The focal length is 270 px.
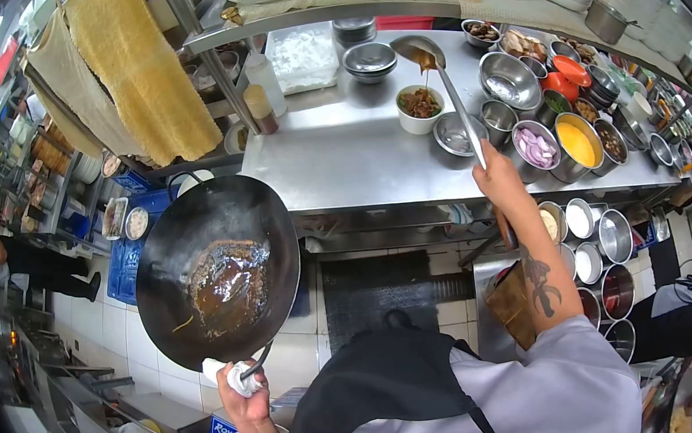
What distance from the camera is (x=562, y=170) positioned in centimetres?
63.8

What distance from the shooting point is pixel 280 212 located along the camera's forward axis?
55.5 cm

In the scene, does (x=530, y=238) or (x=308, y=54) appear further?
(x=308, y=54)

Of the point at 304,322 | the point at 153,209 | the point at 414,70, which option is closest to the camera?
the point at 414,70

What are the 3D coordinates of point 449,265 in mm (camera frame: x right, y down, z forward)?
(560, 270, 1402)

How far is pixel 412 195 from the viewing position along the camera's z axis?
71.5cm

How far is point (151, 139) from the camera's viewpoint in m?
0.694

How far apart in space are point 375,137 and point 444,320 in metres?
1.030

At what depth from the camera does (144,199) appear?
3.855 feet

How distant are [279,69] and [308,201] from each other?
549mm

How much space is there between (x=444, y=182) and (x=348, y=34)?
2.069 ft

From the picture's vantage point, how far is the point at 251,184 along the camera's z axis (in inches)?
23.85

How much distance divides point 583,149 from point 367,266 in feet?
3.841

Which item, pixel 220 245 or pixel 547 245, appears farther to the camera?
pixel 220 245

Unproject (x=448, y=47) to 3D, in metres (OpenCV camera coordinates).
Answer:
(0.402, -0.684, 0.894)

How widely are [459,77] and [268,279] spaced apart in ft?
2.939

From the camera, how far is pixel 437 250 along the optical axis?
55.80 inches

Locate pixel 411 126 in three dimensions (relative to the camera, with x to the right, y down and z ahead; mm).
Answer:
(179, -249, 715)

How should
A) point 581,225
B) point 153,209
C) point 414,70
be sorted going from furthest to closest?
point 153,209 → point 414,70 → point 581,225

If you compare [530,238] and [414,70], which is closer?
[530,238]

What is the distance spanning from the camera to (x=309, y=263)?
146.4cm

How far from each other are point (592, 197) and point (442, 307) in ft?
3.148

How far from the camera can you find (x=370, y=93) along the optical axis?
85.8 centimetres
